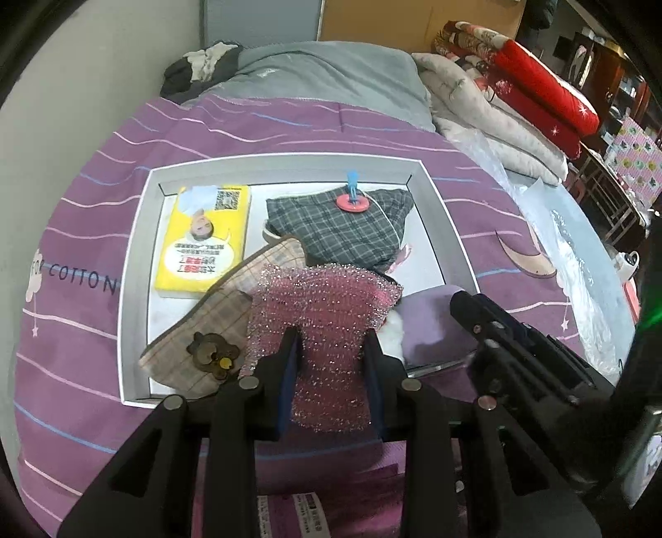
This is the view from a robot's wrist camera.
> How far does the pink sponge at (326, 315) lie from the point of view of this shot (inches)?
4.3 inches
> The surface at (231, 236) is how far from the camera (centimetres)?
18.2 centimetres
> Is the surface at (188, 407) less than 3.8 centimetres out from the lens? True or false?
false
